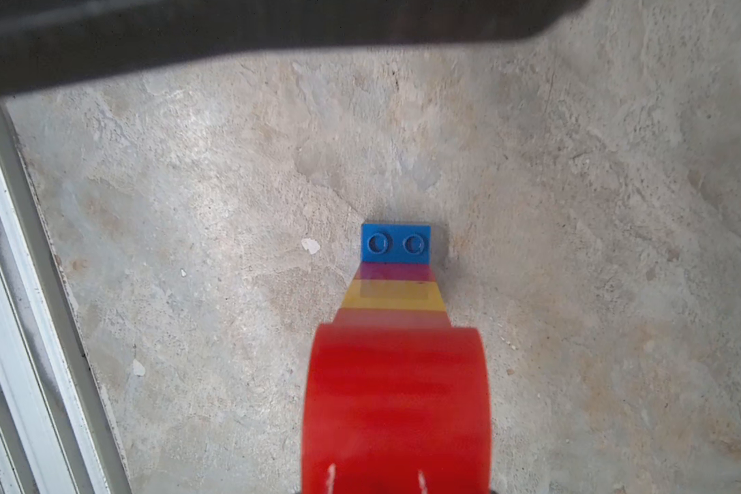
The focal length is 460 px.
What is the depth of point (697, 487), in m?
0.244
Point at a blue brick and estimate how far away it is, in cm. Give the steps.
Location: (390, 242)
Edge pixels: (361, 242), (430, 244)
Size in the image = sqrt((430 - 361)^2 + (244 - 242)^2) = 69 px
Real size: about 3.2 cm
Depth = focal length * real size / size in the image = 460 * 3.2 / 69 = 21.3 cm
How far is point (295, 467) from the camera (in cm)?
24.8
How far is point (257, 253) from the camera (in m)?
0.232
